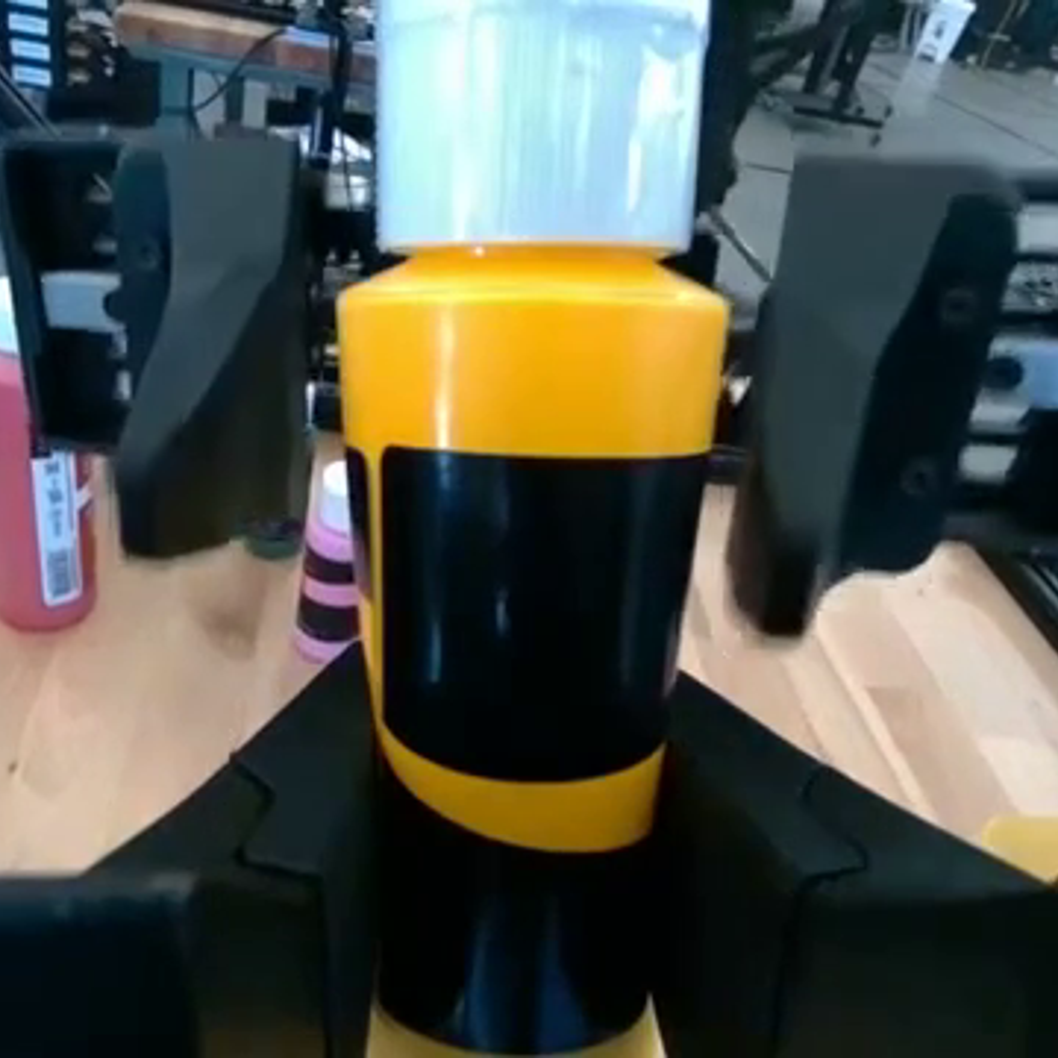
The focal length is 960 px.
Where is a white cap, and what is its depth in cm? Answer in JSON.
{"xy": [539, 89], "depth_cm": 6.8}
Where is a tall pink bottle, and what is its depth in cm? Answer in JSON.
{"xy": [27, 480], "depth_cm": 40.2}
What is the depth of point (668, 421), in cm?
7.3
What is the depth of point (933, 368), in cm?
12.8
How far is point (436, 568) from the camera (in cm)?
7.6
